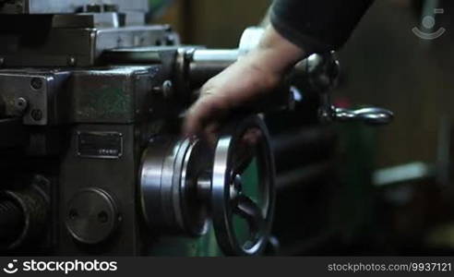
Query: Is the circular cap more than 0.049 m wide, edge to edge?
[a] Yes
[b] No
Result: a
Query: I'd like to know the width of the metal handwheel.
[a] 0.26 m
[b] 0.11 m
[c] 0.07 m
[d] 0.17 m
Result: d
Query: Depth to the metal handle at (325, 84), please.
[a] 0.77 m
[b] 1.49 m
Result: b
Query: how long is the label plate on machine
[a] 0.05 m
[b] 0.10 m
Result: a
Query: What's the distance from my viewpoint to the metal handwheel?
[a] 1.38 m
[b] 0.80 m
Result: a
